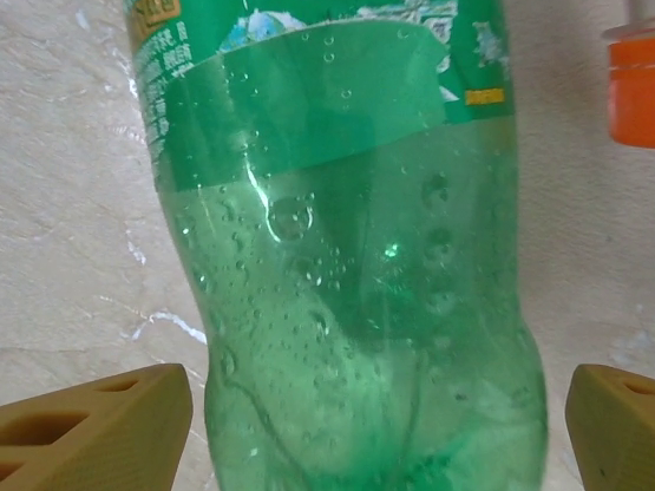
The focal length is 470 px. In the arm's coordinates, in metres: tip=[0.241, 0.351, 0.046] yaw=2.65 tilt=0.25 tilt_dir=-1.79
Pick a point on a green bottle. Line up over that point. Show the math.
Green bottle: pixel (323, 79)
Going straight down, the gripper lands at: (378, 385)
Offset right in the picture ≈ -0.006 m
Offset up in the picture ≈ 0.057 m
Picture right, in the arm's axes = (cos(yaw), sin(yaw)) = (cos(2.65), sin(2.65)) = (-0.882, 0.472)
Picture up, in the arm's axes = (-sin(yaw), cos(yaw)) = (-0.472, -0.882)
Move = offset right · picture right + offset up · picture up = -0.006 · (-0.882, 0.472) + 0.057 · (-0.472, -0.882) = (-0.022, -0.053) m
Target = tip + move = (0.241, 0.351) + (-0.022, -0.053) = (0.219, 0.298) m
Length of the move = √((-0.022)² + (-0.053)²) = 0.057 m
Lined up before the move (within 0.02 m)? 0.057 ≥ 0.02, so no
